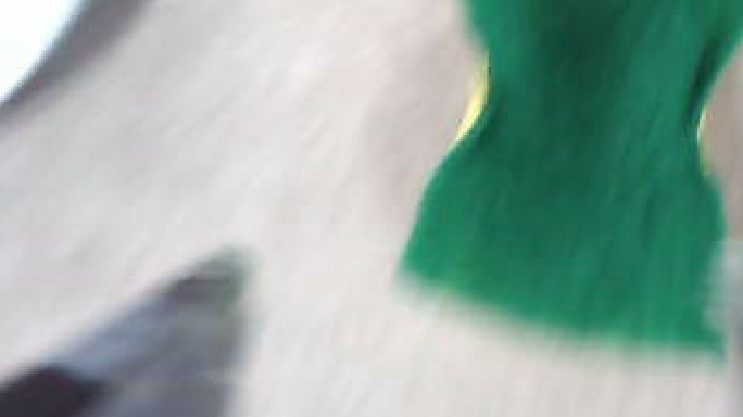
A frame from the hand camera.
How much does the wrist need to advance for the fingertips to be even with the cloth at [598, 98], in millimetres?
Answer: Counting only the direction the gripper points, the cloth at [598, 98] is ahead of the jaw tips by 59 millimetres.
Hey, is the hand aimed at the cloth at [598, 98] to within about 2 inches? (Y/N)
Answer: Y
